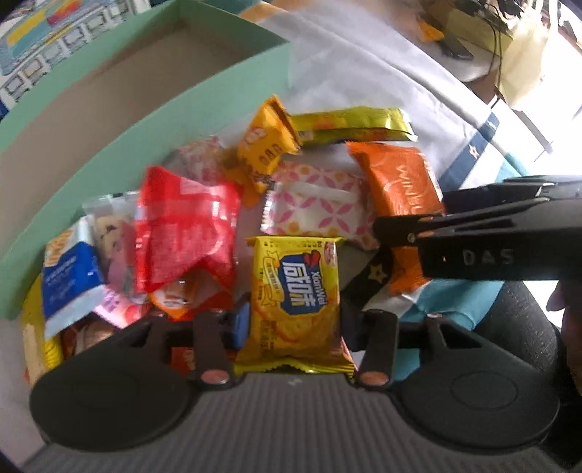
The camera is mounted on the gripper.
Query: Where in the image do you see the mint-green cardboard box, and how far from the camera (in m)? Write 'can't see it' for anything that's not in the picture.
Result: [204, 109], 0.192 meters
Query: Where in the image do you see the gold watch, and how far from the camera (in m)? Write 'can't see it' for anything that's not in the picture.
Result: can't see it
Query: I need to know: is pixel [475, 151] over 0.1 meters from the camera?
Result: yep
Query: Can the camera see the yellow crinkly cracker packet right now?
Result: yep
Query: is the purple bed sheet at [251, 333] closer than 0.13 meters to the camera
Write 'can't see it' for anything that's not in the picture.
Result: can't see it
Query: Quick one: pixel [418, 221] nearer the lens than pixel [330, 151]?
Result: yep
